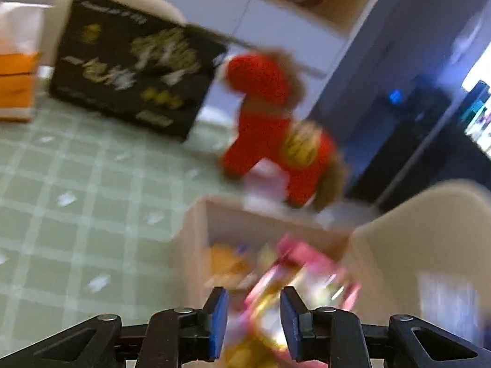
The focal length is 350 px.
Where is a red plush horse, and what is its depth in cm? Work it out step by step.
Pixel: (298, 147)
Edges: (229, 59), (304, 205)
Size in the image = sqrt((304 - 229)^2 + (205 - 59)^2) = 164 px
Physical size: about 22.5 cm
Depth = focal length * physical size / size in the image = 350 * 22.5 / 164 = 48.0 cm
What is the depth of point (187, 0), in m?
1.019
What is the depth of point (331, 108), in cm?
304.8
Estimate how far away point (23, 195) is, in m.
0.302
